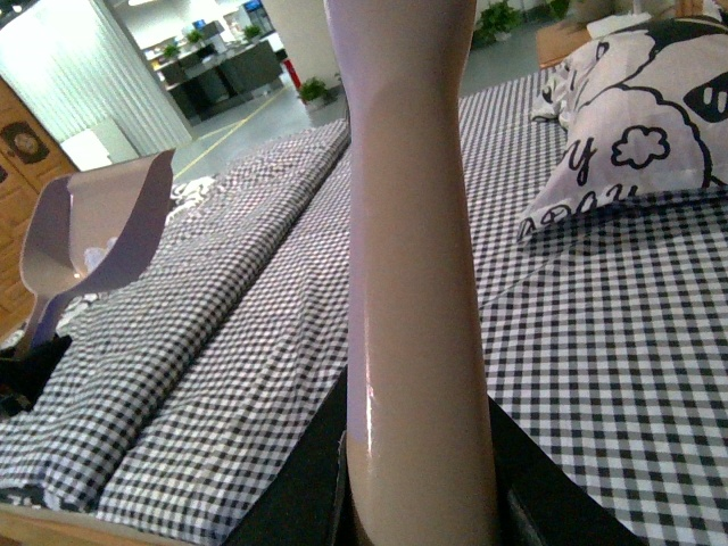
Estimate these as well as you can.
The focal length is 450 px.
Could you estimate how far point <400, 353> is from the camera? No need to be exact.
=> About 75 millimetres.
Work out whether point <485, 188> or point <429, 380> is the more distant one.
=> Probably point <485, 188>.
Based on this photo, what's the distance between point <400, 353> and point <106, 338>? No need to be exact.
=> Best guess: 1111 millimetres.
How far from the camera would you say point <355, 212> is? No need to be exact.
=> Roughly 90 millimetres from the viewpoint.
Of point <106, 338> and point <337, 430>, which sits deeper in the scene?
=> I think point <106, 338>.
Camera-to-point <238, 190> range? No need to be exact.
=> Maybe 1517 millimetres.
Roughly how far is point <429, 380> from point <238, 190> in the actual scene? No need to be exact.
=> It comes to 1538 millimetres.
